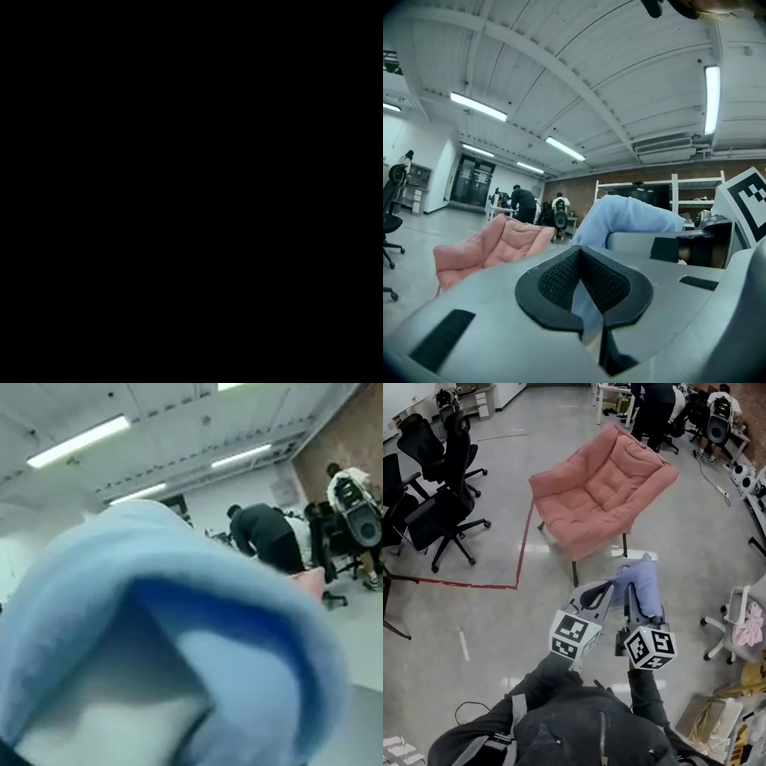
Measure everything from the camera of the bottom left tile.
What's the camera depth reading for the spot at pixel x=167, y=406 in feet?
=> 9.1
Measure how far the spot at pixel x=313, y=527 and the spot at pixel x=49, y=405 are from each other. I need it in feet.
=> 10.1
which one closer to camera, the spot at pixel x=313, y=527 or the spot at pixel x=265, y=457?
=> spot at pixel x=313, y=527
Kindly provide the distance between the spot at pixel x=265, y=457 and the spot at pixel x=177, y=423. I need it in feet.
=> 9.0
Give me the depth of the spot at pixel x=174, y=453. I need it in feet.
=> 14.4
From the camera, how far is the spot at pixel x=94, y=402 in feet?
=> 7.1
Give me the depth of the spot at pixel x=49, y=405. I need it in feet.
=> 6.2
